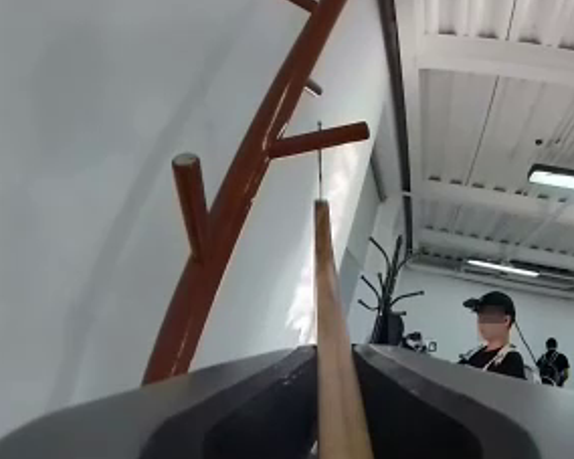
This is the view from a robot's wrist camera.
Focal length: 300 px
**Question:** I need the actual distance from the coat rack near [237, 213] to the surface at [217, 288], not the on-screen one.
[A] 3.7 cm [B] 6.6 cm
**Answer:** B

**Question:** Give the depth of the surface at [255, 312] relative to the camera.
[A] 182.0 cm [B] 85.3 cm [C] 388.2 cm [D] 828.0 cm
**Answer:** B

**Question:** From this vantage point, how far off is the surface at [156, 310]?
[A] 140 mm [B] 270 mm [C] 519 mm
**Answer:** C

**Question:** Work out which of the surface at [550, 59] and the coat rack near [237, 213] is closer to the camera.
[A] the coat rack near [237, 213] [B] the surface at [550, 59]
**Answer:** A

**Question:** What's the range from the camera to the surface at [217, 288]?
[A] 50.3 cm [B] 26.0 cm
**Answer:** B

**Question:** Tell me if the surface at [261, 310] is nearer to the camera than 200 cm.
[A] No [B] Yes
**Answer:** B

